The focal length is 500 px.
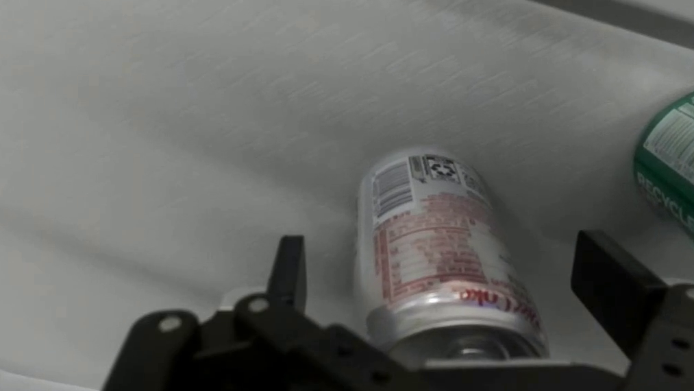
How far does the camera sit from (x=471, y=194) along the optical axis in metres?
0.182

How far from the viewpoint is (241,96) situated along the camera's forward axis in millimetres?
206

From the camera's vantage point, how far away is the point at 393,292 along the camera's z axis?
0.147 metres

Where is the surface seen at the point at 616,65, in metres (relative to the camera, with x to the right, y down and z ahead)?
(0.106, -0.051, 0.196)

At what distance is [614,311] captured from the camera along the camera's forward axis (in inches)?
5.47

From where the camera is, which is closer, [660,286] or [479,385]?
[479,385]

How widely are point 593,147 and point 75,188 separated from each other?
230 millimetres

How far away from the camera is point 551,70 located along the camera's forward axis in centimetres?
19.8

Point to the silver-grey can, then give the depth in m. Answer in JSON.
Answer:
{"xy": [433, 237], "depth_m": 0.156}

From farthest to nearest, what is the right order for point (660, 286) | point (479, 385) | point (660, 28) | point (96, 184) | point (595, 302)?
1. point (96, 184)
2. point (660, 28)
3. point (595, 302)
4. point (660, 286)
5. point (479, 385)

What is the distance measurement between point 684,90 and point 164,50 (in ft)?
0.681

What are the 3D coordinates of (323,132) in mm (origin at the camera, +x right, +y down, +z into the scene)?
(-10, -27, 212)

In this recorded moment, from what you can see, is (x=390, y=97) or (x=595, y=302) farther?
(x=390, y=97)

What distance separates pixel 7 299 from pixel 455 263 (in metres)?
0.240

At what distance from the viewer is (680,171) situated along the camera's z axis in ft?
0.587

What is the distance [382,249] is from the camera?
0.163m

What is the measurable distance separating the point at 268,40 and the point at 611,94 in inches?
5.45

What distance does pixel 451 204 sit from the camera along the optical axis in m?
0.169
